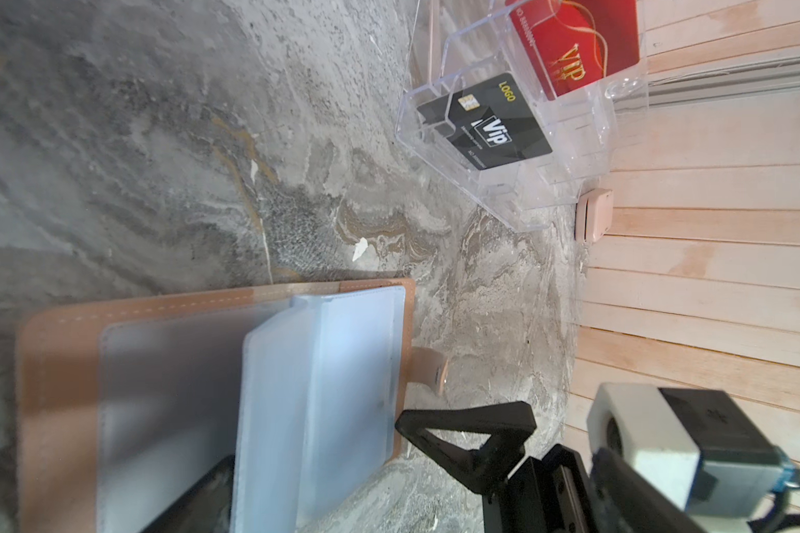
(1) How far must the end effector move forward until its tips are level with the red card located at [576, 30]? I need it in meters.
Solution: 0.155 m
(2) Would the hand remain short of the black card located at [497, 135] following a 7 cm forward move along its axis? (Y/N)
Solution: Y
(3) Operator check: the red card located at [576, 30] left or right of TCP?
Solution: Right
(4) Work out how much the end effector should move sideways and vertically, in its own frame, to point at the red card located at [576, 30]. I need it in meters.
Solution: 0.084 m to the right; 0.111 m up
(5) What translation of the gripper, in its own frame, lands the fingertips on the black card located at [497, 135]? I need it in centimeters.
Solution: 4.8 cm to the right; 6.0 cm up; 16.3 cm forward
